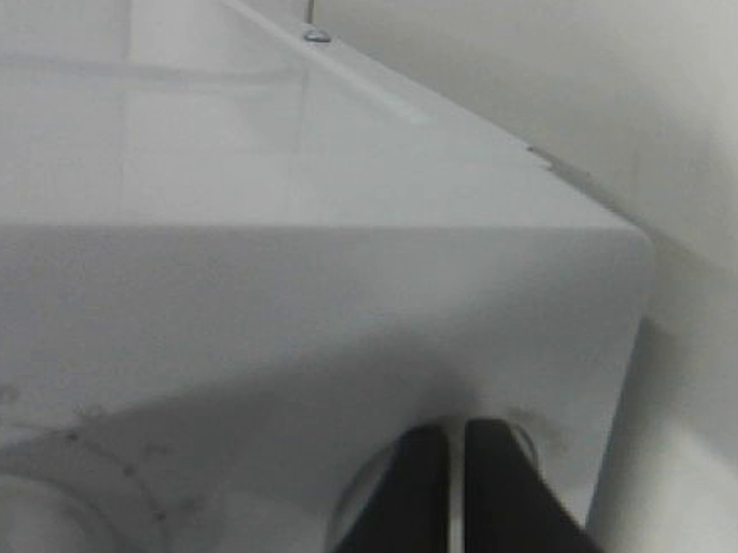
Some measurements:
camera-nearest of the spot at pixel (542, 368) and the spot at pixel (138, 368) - the spot at pixel (138, 368)
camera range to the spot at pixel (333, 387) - 11 centimetres
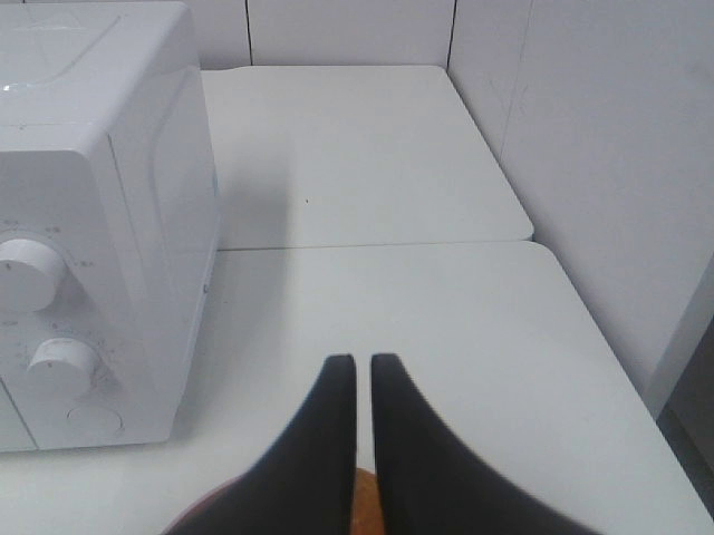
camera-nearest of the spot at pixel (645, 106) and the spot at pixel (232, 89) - the spot at pixel (645, 106)
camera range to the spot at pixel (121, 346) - 35 centimetres
